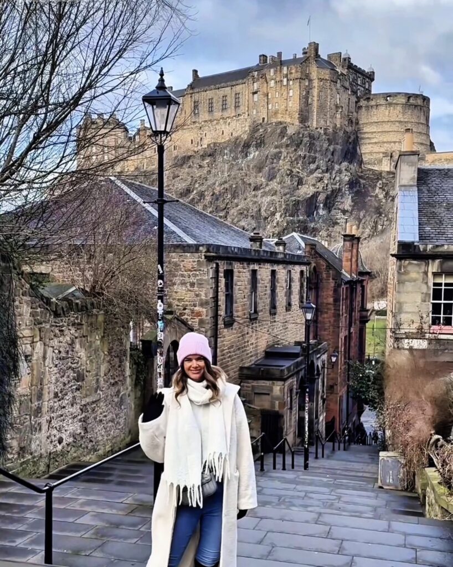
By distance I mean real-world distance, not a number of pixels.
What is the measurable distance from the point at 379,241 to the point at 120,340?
70255 mm

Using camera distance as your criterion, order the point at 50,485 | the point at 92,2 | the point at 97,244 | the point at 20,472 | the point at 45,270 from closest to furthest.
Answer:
1. the point at 50,485
2. the point at 92,2
3. the point at 20,472
4. the point at 97,244
5. the point at 45,270

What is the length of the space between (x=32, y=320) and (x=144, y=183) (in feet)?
43.1

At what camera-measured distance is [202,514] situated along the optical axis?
3.62 metres

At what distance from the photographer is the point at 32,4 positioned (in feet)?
19.5

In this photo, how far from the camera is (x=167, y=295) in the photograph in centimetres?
1656

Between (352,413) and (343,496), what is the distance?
28.1 meters

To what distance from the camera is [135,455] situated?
1073 cm

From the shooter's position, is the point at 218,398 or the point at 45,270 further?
the point at 45,270

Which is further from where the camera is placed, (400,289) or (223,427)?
(400,289)

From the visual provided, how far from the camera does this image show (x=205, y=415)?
3.60 m

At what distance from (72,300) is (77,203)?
4474mm

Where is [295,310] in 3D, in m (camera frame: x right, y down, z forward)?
(2.96, 1.18, 25.50)

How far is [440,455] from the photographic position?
26.8 feet

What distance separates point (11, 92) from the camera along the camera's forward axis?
20.2ft

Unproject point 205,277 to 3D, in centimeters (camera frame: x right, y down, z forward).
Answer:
(-57, -16, 1636)

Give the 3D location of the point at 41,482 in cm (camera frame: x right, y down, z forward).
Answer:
(-220, 236, 707)

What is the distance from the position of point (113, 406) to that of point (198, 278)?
18.8ft

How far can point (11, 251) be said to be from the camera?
795cm

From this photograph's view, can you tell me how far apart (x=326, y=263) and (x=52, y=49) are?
83.3 feet

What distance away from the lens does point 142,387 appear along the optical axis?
12.7 m

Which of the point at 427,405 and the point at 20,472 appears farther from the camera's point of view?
the point at 427,405

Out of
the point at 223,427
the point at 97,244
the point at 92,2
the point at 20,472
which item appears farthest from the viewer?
the point at 97,244
